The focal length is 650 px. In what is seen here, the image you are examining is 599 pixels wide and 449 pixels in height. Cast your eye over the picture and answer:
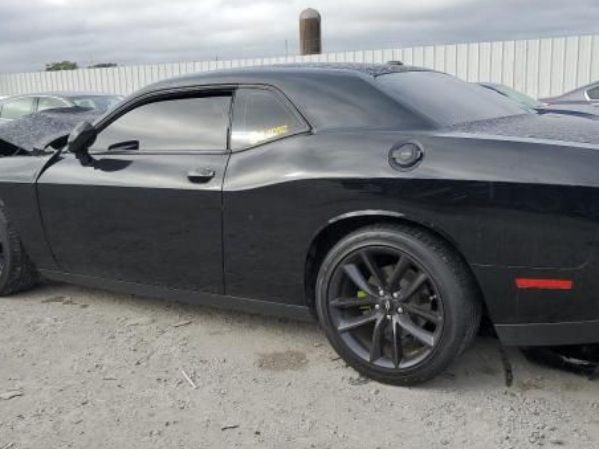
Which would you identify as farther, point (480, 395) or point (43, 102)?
point (43, 102)

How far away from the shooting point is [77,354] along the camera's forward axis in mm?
3490

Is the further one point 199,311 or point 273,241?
point 199,311

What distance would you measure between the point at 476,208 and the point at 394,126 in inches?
22.7

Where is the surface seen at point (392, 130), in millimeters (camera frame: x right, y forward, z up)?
(420, 2912, 422)

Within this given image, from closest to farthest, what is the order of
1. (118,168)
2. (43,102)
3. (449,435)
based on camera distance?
(449,435) → (118,168) → (43,102)

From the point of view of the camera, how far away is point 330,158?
2957 millimetres

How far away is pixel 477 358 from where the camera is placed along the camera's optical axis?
322 centimetres

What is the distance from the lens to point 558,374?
118 inches

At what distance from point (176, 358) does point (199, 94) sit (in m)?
1.41

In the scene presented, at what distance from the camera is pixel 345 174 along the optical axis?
288 cm

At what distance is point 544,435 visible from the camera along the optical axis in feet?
8.22

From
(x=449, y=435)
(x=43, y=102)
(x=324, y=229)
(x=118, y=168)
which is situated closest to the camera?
(x=449, y=435)

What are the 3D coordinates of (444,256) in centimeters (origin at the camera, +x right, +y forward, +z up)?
(61, 272, -13)

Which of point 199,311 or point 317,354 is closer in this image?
point 317,354

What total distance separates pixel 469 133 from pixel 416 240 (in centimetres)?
53

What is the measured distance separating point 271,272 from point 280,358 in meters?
0.48

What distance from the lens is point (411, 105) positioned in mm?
3008

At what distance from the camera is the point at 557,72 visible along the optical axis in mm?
15035

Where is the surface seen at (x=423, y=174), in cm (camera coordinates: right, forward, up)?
(52, 270, 21)

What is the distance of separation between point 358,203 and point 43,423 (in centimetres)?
166

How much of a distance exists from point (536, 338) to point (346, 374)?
3.03 ft

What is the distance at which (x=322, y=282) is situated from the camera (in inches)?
119
